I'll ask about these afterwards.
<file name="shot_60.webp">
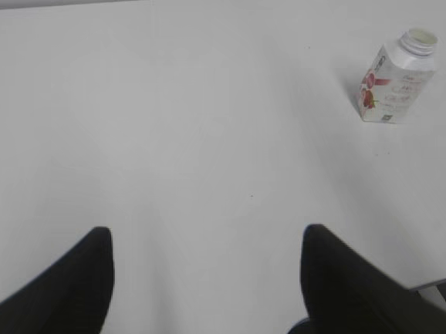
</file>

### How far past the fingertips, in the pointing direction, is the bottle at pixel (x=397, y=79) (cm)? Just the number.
29.8

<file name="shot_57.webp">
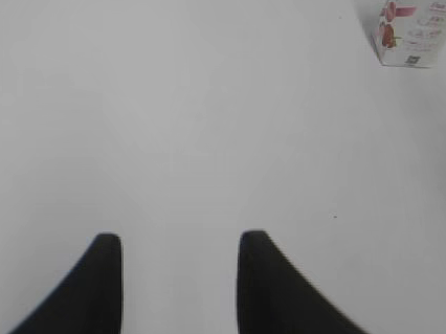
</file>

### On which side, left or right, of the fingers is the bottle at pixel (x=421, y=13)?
right

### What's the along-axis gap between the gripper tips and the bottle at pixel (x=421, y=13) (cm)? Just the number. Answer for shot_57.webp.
35.0

